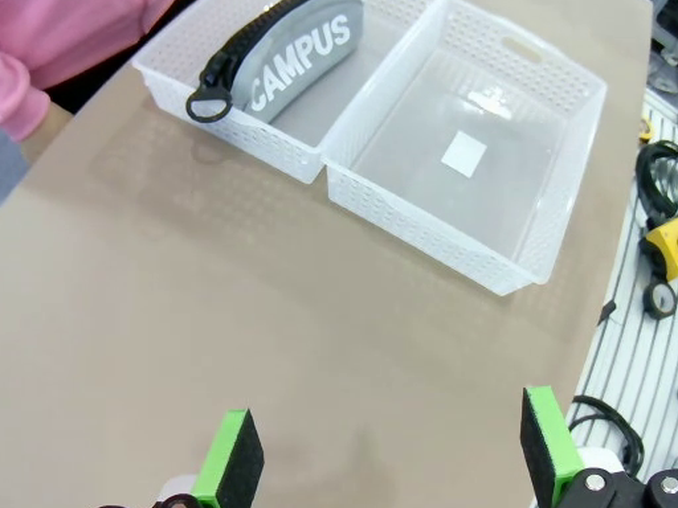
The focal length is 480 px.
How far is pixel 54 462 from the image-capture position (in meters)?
0.337

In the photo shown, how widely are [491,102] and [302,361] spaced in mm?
366

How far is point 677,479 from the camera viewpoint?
3.11 inches

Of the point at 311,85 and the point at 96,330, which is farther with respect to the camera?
the point at 311,85

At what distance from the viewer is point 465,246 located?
0.381 metres

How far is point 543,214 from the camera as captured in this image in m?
0.450

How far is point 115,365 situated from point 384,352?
23.5 centimetres

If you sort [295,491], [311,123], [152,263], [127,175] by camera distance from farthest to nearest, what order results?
[311,123], [127,175], [152,263], [295,491]

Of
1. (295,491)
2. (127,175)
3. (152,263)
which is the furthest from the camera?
(127,175)

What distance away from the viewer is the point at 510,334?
1.394 feet

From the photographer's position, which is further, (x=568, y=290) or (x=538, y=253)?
(x=568, y=290)

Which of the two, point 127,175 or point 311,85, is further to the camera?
point 311,85

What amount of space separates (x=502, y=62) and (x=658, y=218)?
378 mm

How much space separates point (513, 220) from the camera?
47.1 centimetres

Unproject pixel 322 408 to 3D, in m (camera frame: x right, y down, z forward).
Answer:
(-0.014, 0.127, 0.383)

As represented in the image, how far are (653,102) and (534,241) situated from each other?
0.618 metres

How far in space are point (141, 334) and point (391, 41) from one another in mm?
435

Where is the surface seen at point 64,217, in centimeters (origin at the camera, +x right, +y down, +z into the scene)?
(-27.3, -3.9, 42.4)

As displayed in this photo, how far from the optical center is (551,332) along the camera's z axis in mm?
430

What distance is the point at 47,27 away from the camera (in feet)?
1.561

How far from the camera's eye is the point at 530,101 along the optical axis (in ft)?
1.764

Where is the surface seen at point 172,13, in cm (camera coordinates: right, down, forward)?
(-26.5, -38.8, 67.4)

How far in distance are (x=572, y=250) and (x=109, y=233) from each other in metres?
0.467
